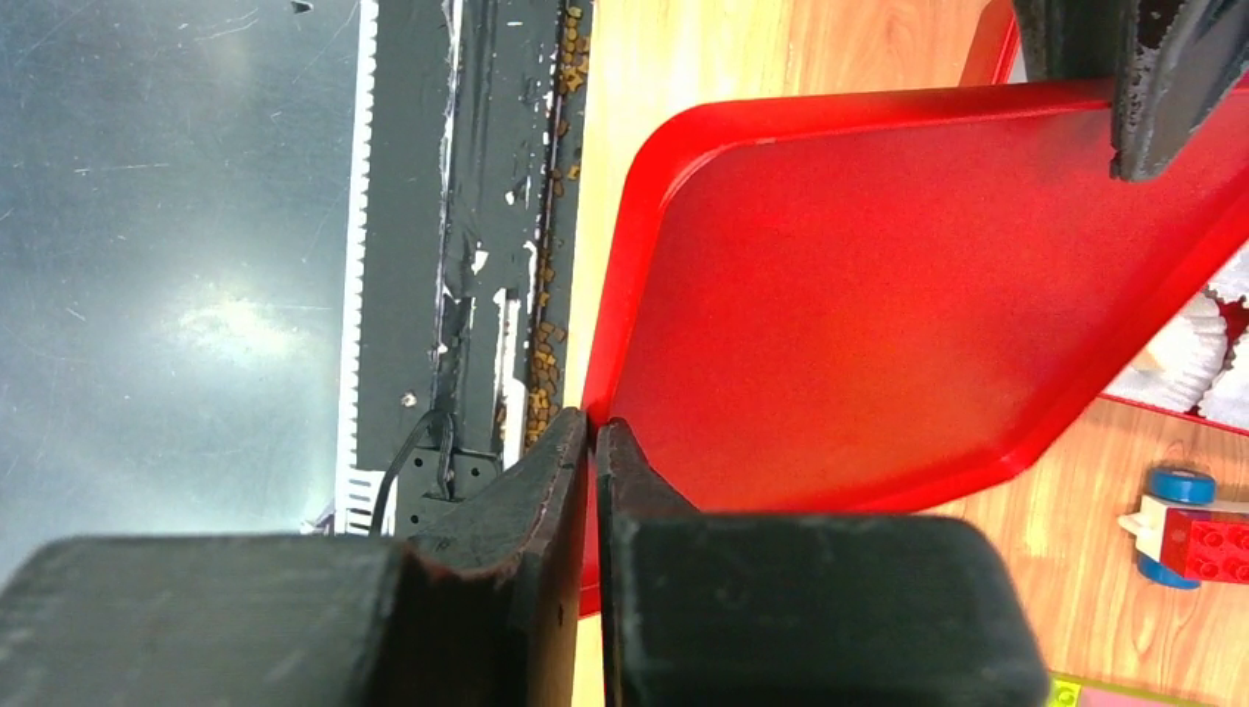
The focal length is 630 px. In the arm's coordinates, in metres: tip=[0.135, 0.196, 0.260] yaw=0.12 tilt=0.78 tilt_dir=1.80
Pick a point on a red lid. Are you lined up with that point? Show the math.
Red lid: pixel (896, 276)
Where the gripper would land, going straight down: (655, 337)
Gap right in the picture ≈ 0.074 m
Gap up in the picture ≈ 0.034 m
Picture right, in the arm's axes = (cos(yaw), sin(yaw)) = (cos(0.12), sin(0.12)) = (0.993, 0.120)
Picture up, in the arm's axes = (-sin(yaw), cos(yaw)) = (-0.120, 0.993)
Move = gap right · picture right + gap up · picture up = 0.074 · (0.993, 0.120) + 0.034 · (-0.120, 0.993) = (0.069, 0.043) m
New position = tip + move = (0.135, 0.196) + (0.069, 0.043) = (0.204, 0.239) m
Distance to move = √(0.069² + 0.043²) = 0.081 m
Lined up (within 0.02 m)? 0.081 ≥ 0.02, so no
